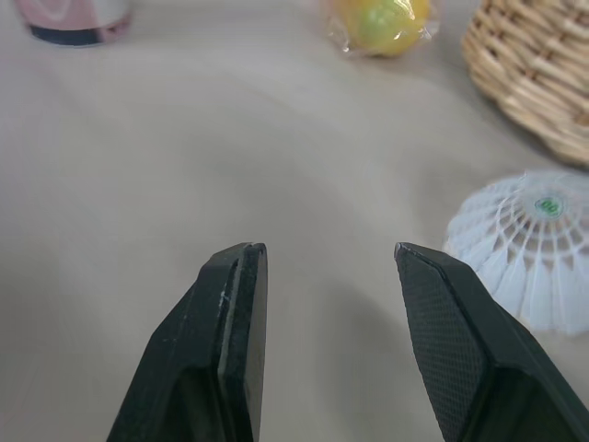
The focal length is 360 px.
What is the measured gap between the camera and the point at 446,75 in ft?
0.83

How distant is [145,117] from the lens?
0.18 m

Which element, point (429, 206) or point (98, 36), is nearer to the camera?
point (429, 206)

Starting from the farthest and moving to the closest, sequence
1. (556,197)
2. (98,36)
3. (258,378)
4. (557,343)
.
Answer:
1. (98,36)
2. (556,197)
3. (557,343)
4. (258,378)

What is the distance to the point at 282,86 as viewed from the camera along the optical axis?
0.715ft

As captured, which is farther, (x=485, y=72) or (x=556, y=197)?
(x=485, y=72)

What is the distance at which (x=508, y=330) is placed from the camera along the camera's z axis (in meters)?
0.06

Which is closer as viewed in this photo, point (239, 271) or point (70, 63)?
point (239, 271)

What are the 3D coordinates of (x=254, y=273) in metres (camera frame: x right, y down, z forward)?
(-0.009, 0.011, 0.077)

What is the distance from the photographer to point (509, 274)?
0.15m

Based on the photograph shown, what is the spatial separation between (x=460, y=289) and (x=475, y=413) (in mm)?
22

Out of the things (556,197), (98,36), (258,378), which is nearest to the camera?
(258,378)

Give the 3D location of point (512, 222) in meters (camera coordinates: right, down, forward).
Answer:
(0.102, 0.001, 0.167)

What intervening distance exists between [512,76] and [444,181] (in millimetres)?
87

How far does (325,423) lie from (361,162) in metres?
0.13

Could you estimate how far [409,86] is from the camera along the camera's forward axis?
0.782 feet

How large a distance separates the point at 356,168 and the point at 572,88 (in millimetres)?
123

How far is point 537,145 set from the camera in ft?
0.70

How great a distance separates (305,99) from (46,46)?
0.16 m

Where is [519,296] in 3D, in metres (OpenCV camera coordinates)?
(0.092, 0.031, 0.146)

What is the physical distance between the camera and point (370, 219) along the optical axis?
0.16 meters

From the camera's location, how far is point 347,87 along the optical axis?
22.8cm

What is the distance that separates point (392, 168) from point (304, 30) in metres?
0.15
